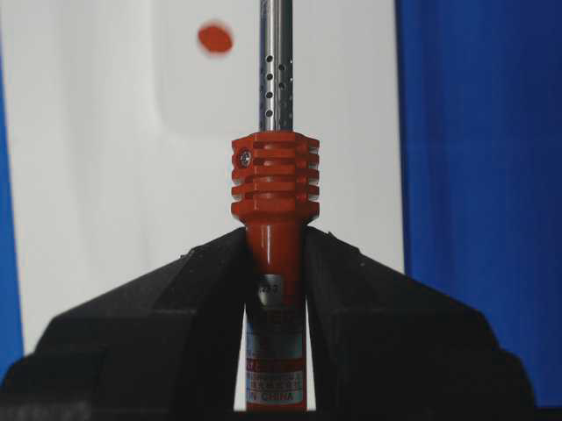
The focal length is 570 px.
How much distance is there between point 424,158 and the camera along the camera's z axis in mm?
359

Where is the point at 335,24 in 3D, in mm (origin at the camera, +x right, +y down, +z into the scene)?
(35, -116, 340)

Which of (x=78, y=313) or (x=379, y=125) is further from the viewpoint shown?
(x=379, y=125)

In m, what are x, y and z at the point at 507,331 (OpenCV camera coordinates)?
(0.151, 0.074, 0.376)

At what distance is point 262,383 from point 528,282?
0.944 feet

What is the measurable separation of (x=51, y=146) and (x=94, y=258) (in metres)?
0.065

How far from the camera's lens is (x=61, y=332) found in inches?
3.02

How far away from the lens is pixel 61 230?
31.1 cm

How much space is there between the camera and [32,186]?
0.307m

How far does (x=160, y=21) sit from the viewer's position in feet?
1.029

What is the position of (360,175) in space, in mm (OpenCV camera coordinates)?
(50, -26, 347)

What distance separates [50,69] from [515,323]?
0.324m

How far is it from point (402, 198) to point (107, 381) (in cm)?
30.5

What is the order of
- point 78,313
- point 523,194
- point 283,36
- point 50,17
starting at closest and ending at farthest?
point 78,313 < point 283,36 < point 50,17 < point 523,194

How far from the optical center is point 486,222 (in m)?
0.369

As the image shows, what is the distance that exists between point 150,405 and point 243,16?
0.283m

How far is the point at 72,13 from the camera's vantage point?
307 millimetres

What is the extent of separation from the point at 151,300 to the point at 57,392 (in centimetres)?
2.3

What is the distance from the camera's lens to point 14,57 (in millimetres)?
302

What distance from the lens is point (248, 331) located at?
0.486 feet

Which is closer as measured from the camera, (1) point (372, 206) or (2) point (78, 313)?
(2) point (78, 313)

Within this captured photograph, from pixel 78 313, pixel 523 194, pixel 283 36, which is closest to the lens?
pixel 78 313
